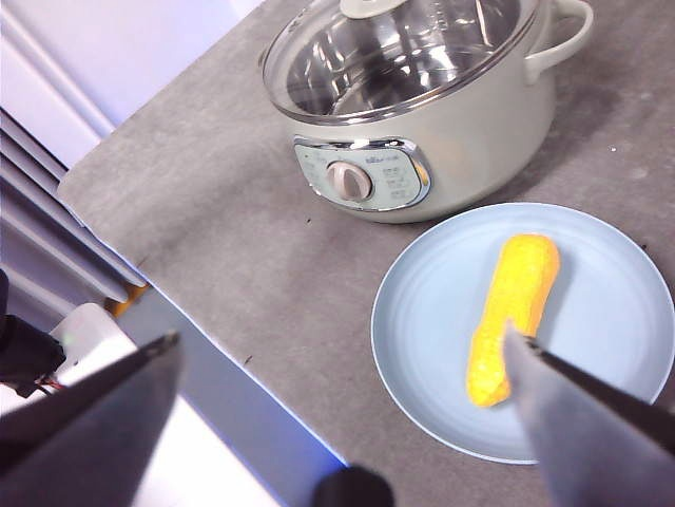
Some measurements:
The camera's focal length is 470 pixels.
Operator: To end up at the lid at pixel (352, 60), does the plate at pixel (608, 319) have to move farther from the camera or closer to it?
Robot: farther
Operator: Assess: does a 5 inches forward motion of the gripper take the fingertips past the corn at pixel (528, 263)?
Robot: no
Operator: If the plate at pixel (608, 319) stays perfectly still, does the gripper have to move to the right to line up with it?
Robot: yes
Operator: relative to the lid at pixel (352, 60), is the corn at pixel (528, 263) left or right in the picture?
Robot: right
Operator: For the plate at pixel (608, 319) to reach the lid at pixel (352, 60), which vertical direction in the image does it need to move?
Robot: up
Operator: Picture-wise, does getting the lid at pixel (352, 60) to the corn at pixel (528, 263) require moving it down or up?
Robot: down
